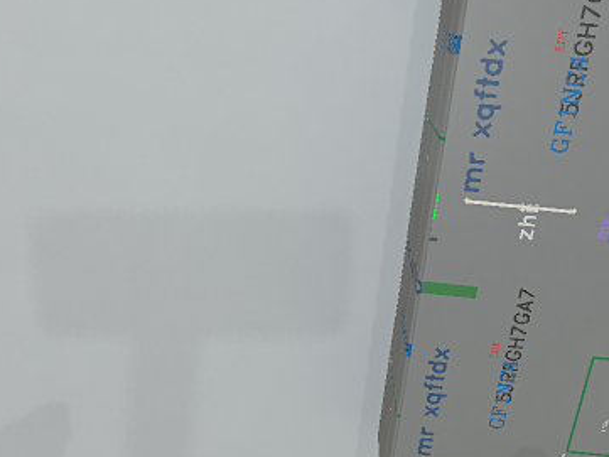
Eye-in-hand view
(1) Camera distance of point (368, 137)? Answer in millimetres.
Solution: 131mm
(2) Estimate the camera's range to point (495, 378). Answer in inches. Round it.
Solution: 5in
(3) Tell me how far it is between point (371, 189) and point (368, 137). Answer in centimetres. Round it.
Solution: 1cm
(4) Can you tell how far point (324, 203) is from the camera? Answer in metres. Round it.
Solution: 0.14m
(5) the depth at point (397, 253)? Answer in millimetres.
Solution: 139mm
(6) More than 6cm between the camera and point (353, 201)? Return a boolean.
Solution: true
